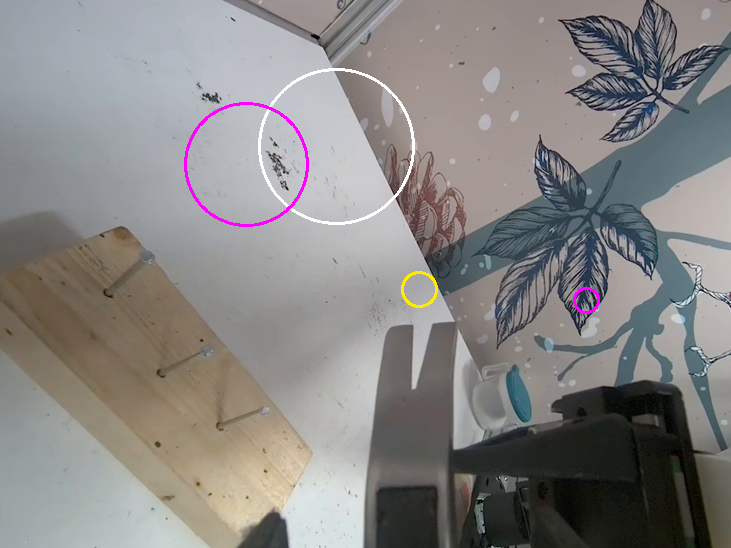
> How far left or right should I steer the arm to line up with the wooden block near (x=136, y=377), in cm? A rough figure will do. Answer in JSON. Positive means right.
{"right_cm": -16}
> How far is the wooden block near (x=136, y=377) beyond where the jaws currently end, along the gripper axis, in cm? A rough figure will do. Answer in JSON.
{"result_cm": 12}
